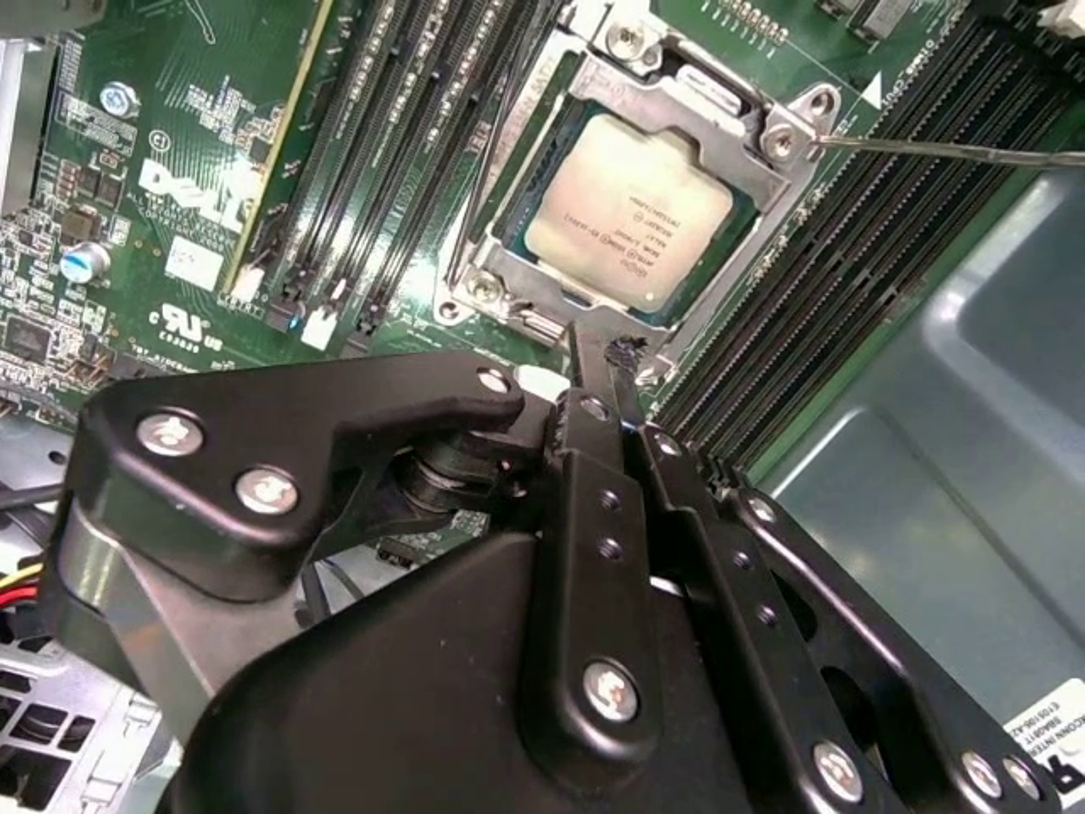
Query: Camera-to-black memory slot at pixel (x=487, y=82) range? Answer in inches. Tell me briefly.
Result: Depth: 6.2 inches.
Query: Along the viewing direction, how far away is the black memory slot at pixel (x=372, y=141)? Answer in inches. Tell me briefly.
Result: It's 6.5 inches away.
